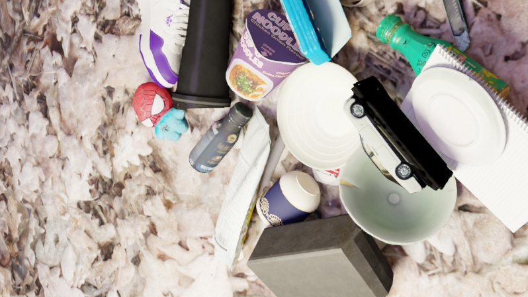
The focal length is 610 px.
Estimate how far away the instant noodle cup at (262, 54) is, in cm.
102.5
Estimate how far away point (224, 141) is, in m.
1.098
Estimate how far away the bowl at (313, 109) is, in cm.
99.6
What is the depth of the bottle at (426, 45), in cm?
88.5
